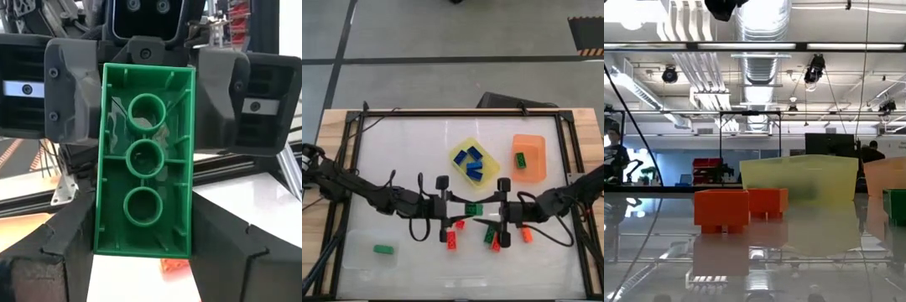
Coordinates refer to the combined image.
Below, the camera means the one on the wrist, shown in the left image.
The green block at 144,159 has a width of 3 centimetres.
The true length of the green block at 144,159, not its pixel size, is 7 centimetres.
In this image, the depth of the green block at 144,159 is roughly 10 centimetres.
